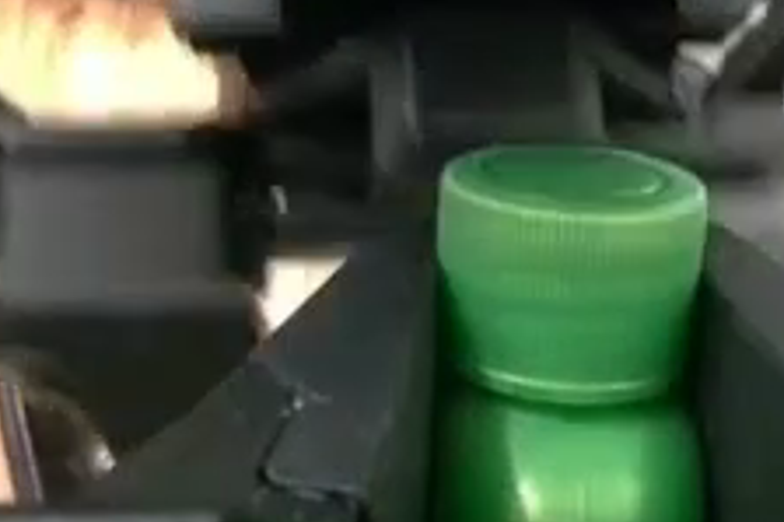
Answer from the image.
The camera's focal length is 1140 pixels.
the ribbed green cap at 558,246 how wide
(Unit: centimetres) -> 2.0cm
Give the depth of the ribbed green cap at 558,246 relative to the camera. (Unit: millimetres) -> 84mm
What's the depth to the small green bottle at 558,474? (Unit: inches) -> 3.3in
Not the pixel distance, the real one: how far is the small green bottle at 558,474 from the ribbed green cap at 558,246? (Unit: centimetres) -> 1.7cm
